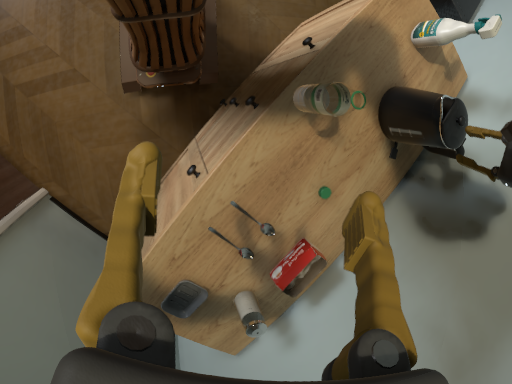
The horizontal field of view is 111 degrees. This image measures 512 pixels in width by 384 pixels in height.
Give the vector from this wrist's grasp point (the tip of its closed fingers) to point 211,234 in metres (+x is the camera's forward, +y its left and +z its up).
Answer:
(0.471, 0.106, -0.101)

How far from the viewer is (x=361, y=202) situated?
128 millimetres

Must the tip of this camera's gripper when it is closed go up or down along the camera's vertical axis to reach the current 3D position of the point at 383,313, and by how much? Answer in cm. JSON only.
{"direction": "down", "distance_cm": 4.1}

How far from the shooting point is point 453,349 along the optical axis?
1.156ft

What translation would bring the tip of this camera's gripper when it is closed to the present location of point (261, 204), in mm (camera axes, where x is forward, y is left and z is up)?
(481, -11, -31)

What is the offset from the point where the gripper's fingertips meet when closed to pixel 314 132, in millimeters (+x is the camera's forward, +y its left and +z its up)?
(457, -134, 137)

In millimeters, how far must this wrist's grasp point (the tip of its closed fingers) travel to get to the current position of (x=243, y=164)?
442

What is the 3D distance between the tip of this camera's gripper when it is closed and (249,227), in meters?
0.500

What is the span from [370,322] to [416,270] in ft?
1.948

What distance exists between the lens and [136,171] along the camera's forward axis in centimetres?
10.3

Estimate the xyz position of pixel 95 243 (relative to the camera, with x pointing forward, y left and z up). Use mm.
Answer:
(1242, 876, -281)

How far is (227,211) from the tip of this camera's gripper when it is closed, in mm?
470

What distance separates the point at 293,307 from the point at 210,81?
1.041 meters

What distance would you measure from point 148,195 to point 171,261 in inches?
22.08

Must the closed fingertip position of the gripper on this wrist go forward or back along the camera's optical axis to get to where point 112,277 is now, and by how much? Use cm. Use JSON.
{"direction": "back", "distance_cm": 7.5}

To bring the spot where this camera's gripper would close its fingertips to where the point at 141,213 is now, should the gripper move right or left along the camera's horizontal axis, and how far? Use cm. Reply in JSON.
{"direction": "left", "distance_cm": 4.3}

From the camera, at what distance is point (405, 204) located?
672 millimetres

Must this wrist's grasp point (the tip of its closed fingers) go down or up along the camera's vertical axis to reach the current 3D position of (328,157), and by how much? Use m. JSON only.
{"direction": "up", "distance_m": 0.083}

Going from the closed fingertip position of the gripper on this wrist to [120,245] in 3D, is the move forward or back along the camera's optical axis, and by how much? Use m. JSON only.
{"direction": "back", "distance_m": 0.065}

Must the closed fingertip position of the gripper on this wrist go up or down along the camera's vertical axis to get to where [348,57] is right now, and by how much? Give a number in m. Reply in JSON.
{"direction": "up", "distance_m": 0.322}
